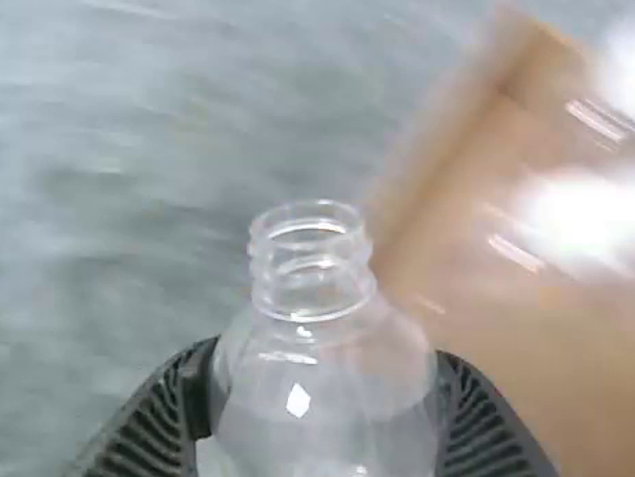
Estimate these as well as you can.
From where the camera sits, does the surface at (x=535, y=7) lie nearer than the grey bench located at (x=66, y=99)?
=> No
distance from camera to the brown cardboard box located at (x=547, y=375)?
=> 10.8 inches
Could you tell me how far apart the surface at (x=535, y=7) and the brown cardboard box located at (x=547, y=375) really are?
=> 7.8 inches
